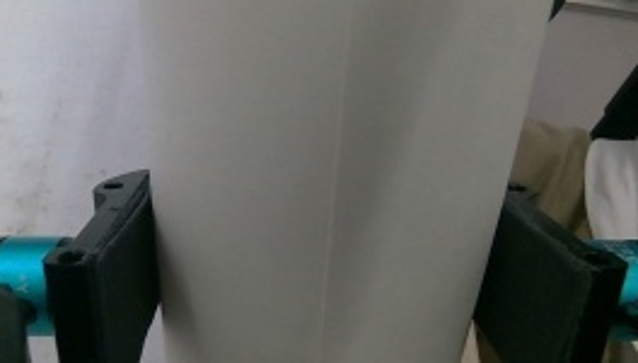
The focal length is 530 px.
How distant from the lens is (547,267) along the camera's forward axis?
0.269 ft

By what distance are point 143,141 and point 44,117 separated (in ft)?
0.13

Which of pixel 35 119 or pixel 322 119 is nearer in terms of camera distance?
pixel 322 119

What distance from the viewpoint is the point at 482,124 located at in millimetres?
73

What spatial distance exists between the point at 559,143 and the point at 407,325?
28.8 cm

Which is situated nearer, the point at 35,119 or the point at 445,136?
the point at 445,136

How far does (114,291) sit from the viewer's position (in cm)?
7.5

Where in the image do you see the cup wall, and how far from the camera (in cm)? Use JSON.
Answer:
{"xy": [329, 156], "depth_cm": 6.7}

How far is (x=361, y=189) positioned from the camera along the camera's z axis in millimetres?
70

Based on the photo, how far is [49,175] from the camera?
0.18 meters

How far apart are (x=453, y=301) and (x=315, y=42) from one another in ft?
0.16

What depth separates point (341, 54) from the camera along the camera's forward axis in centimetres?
6.2

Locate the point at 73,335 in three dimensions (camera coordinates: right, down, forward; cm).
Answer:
(-3.5, 2.2, 7.0)

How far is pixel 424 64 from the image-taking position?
0.06 m

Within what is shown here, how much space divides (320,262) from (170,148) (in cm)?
2.7

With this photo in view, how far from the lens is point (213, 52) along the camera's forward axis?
0.211 ft

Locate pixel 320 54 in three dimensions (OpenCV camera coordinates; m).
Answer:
(0.000, -0.015, 0.062)

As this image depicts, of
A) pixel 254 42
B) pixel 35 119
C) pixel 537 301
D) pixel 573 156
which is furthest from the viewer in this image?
pixel 573 156
